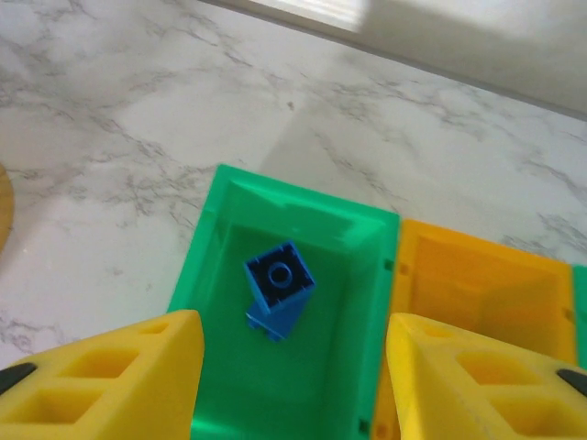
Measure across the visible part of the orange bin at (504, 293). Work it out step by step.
Actual span ≈ 12.0 cm
Edge pixels: (396, 264), (574, 314)
Apparent span = √((574 − 396)² + (314 − 264)²) = 185 px
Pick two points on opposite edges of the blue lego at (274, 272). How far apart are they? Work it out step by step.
Actual span ≈ 3.3 cm
Edge pixels: (265, 253), (290, 304)
Apparent span = √((290 − 265)² + (304 − 253)²) = 57 px
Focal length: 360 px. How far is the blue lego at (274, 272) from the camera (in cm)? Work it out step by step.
Distance = focal length × actual span / apparent span = 360 × 3.3 / 57 = 20.8 cm
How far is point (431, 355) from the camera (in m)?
0.07
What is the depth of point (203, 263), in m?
0.20
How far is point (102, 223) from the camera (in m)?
0.28
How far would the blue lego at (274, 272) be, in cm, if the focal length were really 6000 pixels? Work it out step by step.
Distance = focal length × actual span / apparent span = 6000 × 3.3 / 57 = 347.4 cm
